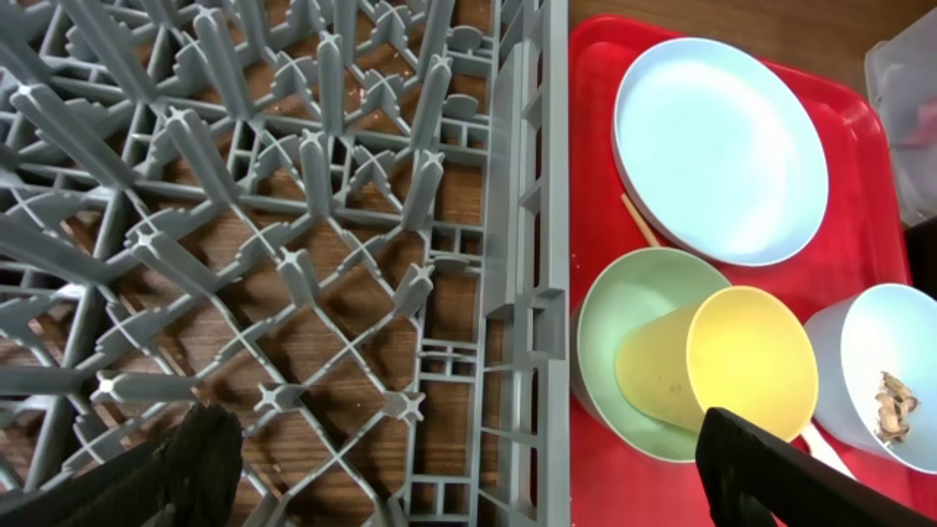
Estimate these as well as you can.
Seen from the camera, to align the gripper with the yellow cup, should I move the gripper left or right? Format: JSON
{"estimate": "right"}
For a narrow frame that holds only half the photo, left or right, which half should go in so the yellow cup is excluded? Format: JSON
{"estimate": "left"}
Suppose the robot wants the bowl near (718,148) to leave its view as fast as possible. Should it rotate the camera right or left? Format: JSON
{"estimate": "left"}
